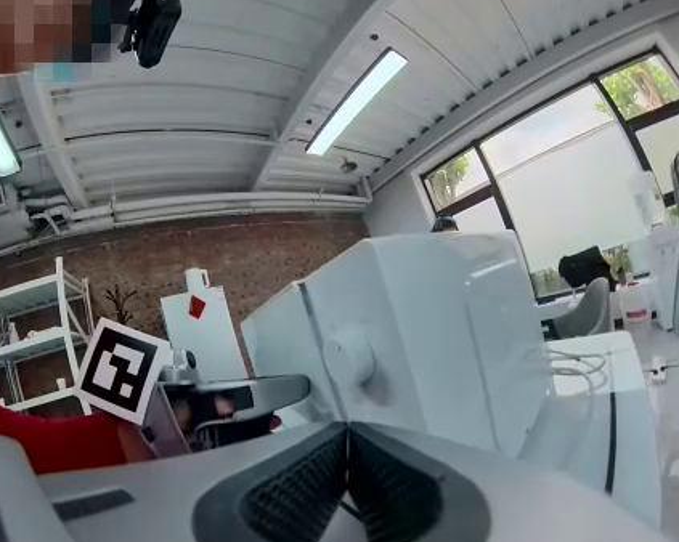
the point at (142, 220) camera distance ... 2.09 m
distance from camera to the point at (166, 234) ... 2.38 m
distance from camera to the point at (209, 162) ... 2.34 m
farther item, the point at (146, 307) vs the point at (264, 255) ... the point at (264, 255)
the point at (373, 202) z-depth ... 3.86 m
